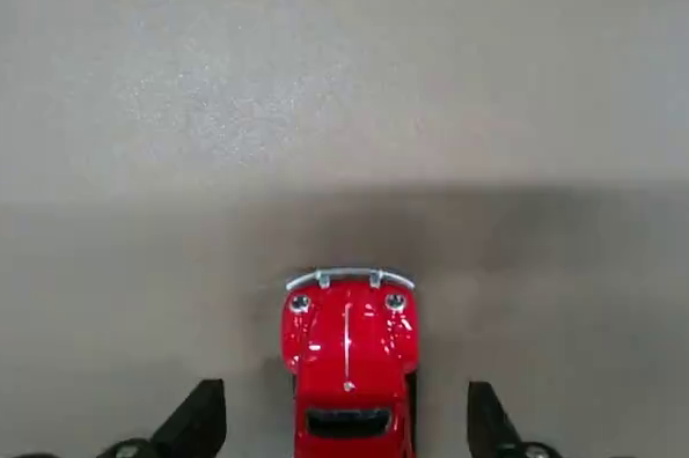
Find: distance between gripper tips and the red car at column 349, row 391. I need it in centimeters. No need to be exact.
2 centimetres
